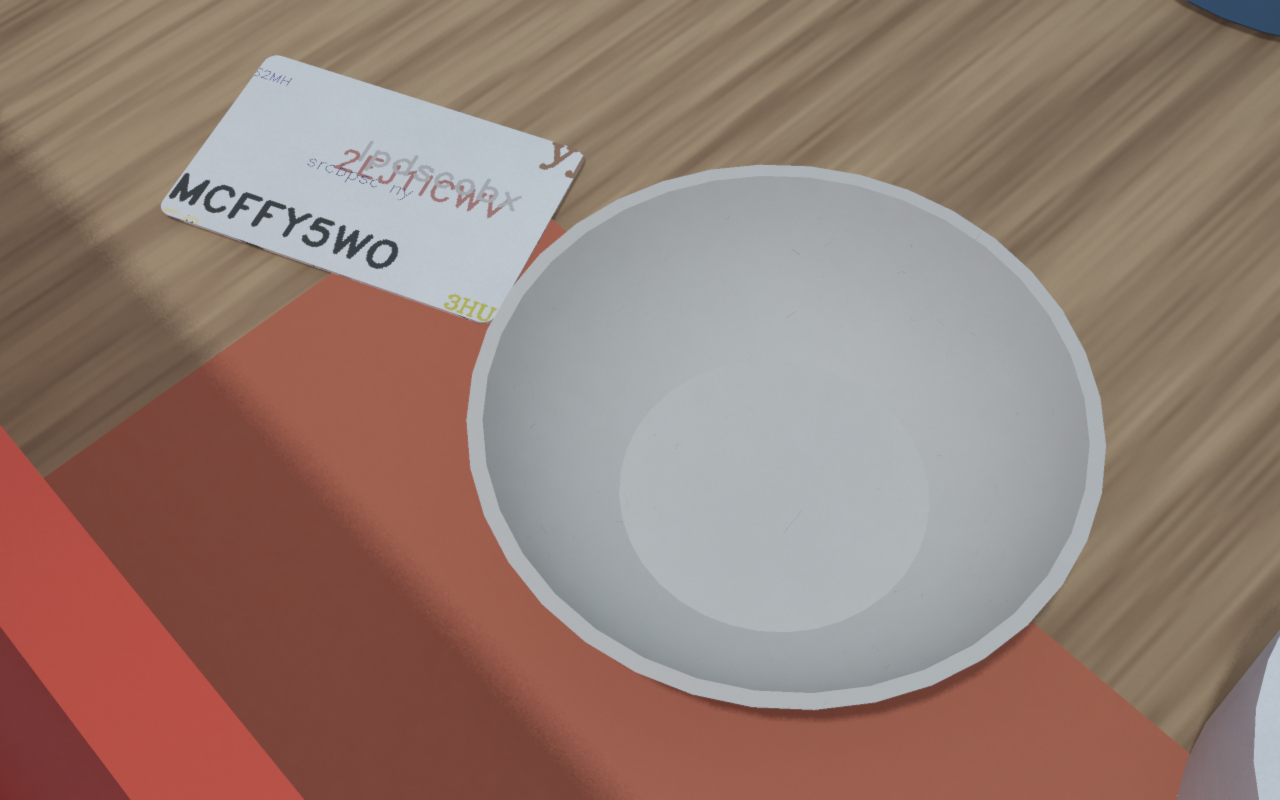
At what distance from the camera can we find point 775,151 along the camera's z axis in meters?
0.39

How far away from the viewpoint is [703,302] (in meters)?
0.35

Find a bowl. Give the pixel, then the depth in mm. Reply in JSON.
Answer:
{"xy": [786, 437], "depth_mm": 340}

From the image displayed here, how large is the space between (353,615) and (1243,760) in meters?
0.17

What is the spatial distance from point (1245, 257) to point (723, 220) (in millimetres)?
125

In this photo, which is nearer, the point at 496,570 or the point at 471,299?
the point at 496,570

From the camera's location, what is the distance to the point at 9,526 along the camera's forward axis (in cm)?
14.3

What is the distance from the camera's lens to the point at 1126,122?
393 millimetres

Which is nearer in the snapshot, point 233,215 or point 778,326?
point 778,326

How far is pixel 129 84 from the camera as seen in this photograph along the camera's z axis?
1.320 ft

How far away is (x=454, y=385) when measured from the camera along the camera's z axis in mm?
352

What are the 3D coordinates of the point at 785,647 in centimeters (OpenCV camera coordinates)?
(2.8, 4.7, 31.1)

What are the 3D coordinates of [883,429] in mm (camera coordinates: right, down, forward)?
(51, 6, 341)

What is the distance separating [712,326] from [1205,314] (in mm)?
112

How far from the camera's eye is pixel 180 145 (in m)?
0.39

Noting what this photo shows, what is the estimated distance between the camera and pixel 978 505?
32.3cm

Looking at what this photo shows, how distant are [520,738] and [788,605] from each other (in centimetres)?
5.8

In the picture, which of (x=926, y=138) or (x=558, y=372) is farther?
(x=926, y=138)
